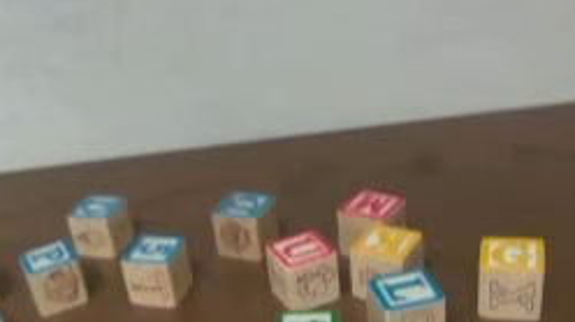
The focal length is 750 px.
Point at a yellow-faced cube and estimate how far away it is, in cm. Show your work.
Pixel: (388, 249)
Endpoints: (351, 272), (417, 234)
Size in pixels = √((417 - 351)² + (272 - 234)²) = 76 px
Physical size ≈ 4.0 cm
Distance = focal length × physical size / size in pixels = 750 × 4.0 / 76 = 39.5 cm
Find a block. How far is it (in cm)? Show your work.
Pixel: (511, 255)
Endpoints: (509, 317), (514, 239)
Size in pixels = √((514 - 509)² + (317 - 239)²) = 78 px
Physical size ≈ 4.0 cm
Distance = focal length × physical size / size in pixels = 750 × 4.0 / 78 = 38.5 cm
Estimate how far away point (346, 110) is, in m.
0.607
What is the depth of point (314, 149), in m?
0.590
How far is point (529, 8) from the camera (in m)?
0.563
